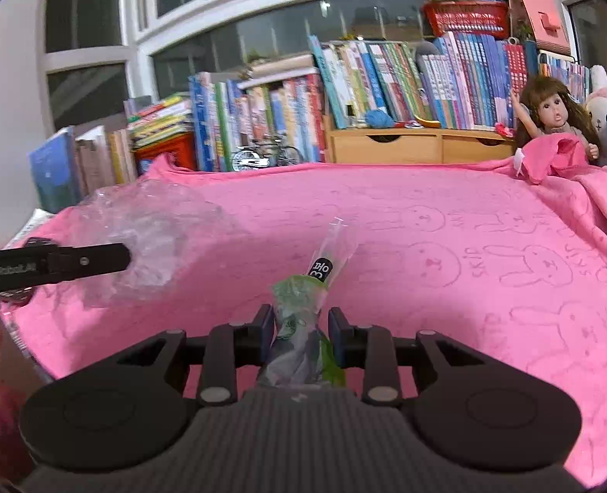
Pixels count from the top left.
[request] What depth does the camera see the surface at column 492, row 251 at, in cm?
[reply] That's 25.1 cm.
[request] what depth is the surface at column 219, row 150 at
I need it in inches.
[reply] 27.7 in or so.
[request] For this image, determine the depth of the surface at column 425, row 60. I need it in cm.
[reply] It's roughly 47.5 cm from the lens.
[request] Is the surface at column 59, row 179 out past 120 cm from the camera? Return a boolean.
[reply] false
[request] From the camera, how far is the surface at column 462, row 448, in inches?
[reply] Depth: 1.4 in.
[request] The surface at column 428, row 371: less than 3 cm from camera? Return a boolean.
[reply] false
